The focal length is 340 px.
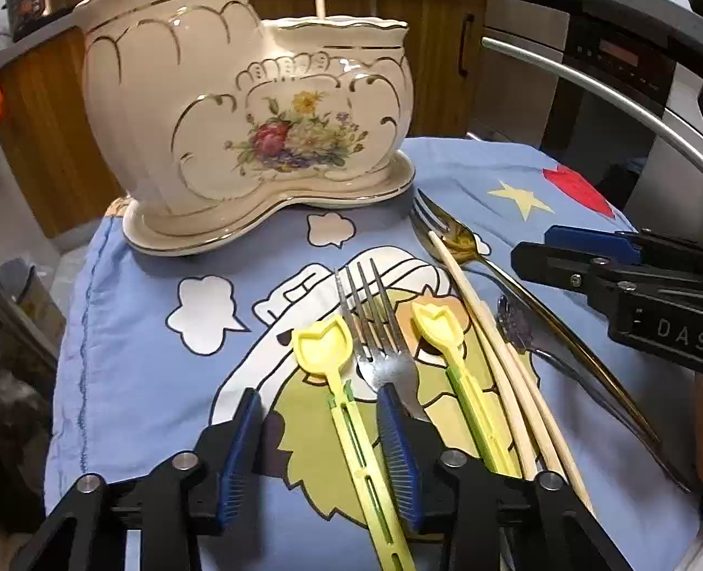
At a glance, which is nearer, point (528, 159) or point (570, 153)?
point (528, 159)

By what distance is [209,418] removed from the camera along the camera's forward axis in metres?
0.115

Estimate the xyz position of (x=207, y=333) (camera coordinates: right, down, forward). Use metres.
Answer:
(-0.065, 0.021, 0.142)

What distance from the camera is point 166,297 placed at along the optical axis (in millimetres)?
153

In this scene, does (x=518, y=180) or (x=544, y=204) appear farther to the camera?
(x=518, y=180)

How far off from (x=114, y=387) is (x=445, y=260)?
0.567 ft

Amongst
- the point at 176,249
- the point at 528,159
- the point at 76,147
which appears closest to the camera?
the point at 176,249

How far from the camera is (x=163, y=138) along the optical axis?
0.110 m

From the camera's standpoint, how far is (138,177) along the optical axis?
0.124 m

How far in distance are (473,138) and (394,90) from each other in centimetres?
53.8

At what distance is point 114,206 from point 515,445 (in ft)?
0.949

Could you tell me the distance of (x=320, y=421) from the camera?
120mm

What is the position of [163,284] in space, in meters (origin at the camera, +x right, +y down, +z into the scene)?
(-0.099, -0.002, 0.158)

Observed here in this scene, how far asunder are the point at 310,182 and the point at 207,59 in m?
0.089

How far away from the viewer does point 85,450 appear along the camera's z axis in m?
0.093

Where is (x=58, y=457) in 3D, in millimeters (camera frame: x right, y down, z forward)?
(-124, 72, 89)

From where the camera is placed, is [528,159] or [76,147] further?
[76,147]

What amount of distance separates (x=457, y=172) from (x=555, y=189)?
10.2 centimetres

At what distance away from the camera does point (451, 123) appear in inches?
27.41

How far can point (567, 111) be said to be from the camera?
16.34 inches

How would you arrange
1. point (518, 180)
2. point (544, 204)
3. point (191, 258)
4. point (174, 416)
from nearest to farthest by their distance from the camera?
point (174, 416), point (191, 258), point (544, 204), point (518, 180)

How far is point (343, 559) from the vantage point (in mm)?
84
